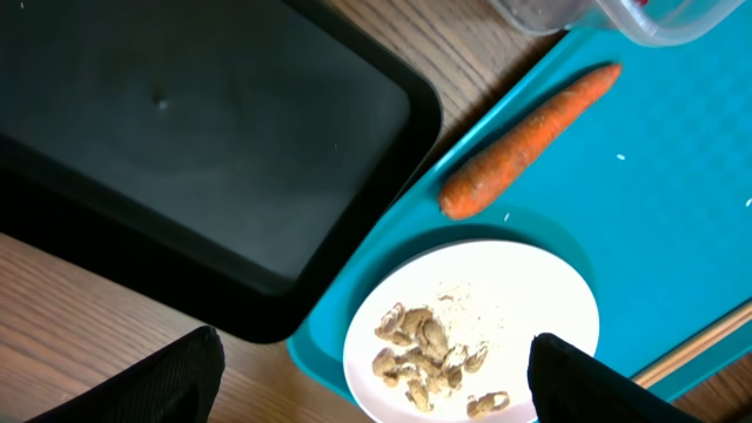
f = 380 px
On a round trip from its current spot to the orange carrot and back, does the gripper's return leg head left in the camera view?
yes
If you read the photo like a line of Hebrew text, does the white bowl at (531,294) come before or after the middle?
before
